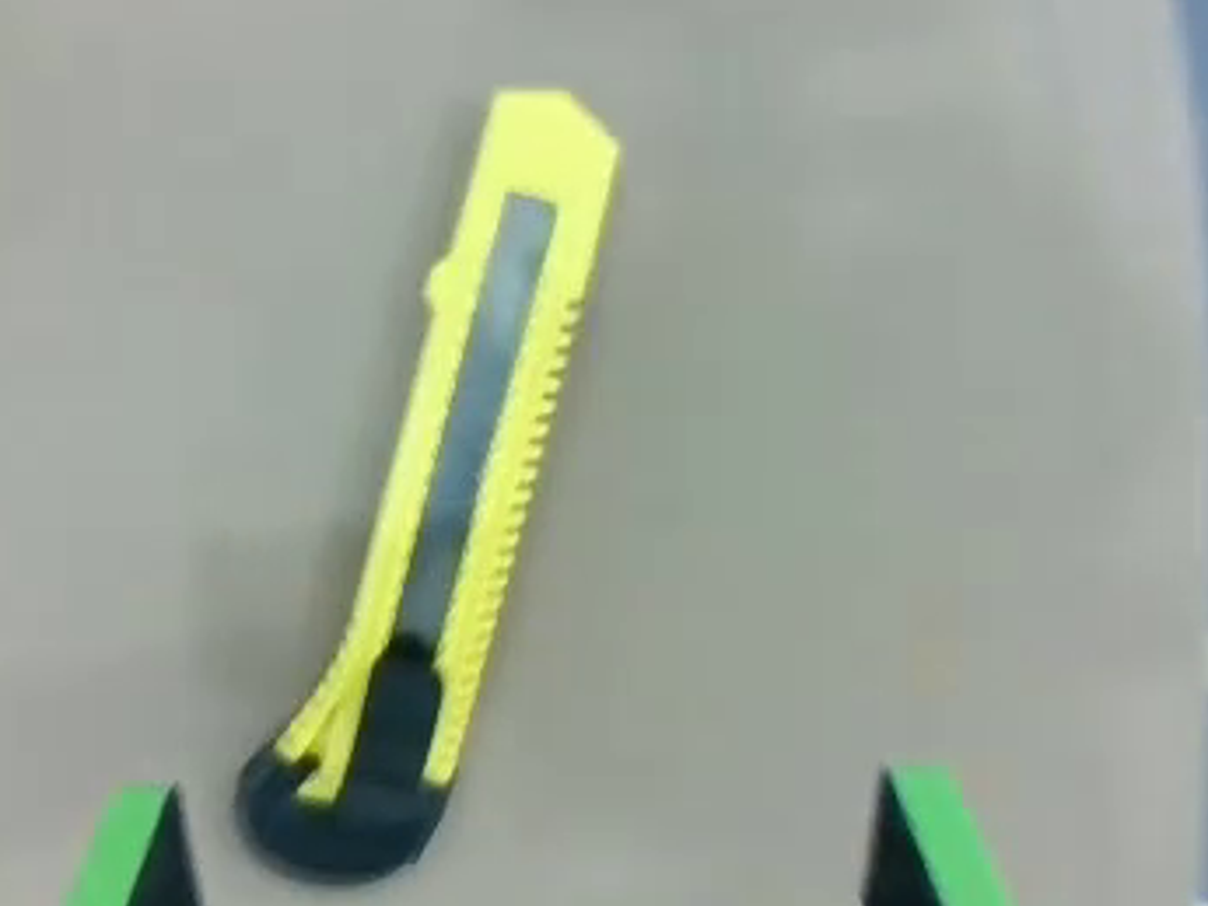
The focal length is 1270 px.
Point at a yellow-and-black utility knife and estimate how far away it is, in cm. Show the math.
Pixel: (449, 501)
Opposite edges: (311, 879), (593, 118)
Size in the image = √((593 - 311)² + (879 - 118)²) = 812 px
True size ≈ 14.6 cm
Distance = focal length × true size / size in the image = 1270 × 14.6 / 812 = 22.8 cm
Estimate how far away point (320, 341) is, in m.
0.21
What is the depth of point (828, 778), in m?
0.24
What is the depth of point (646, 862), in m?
0.24
